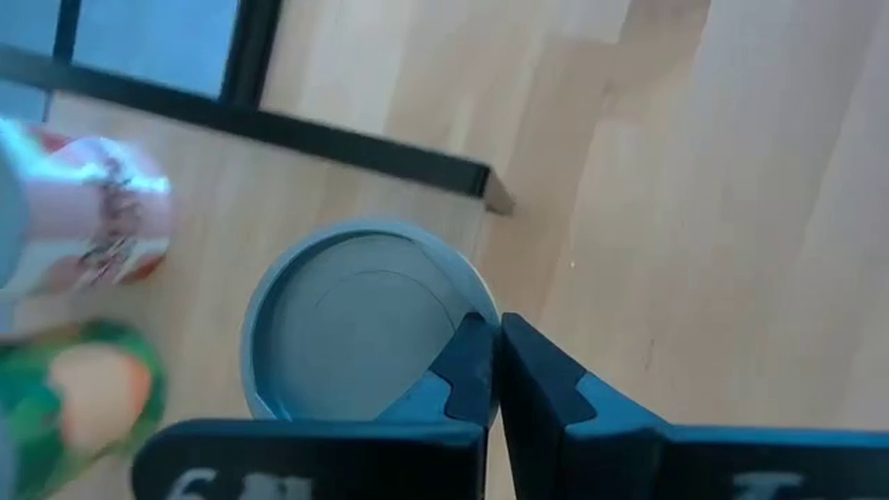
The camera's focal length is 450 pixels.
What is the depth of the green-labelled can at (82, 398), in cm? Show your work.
Actual size ≈ 5.6 cm
Opposite edges: (82, 324), (82, 471)
Apparent size = 471 - 324 = 147 px
Depth = focal length * actual size / apparent size = 450 * 5.6 / 147 = 17.1 cm
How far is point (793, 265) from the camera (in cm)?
27.8
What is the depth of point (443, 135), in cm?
31.5
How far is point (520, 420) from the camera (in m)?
0.080
